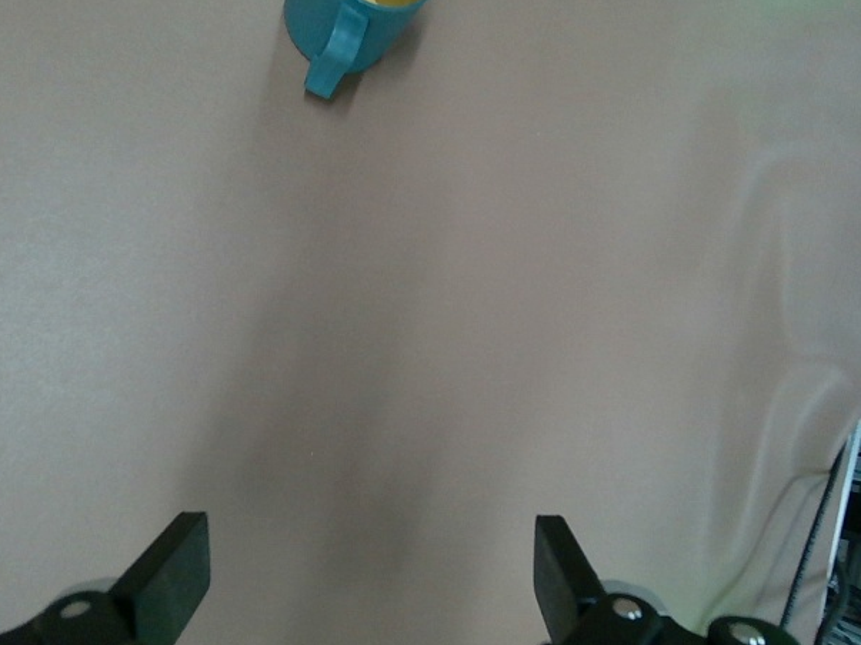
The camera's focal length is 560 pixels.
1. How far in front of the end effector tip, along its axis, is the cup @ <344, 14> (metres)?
0.169 m.
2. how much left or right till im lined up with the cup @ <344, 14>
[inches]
Left by 1.0 in.
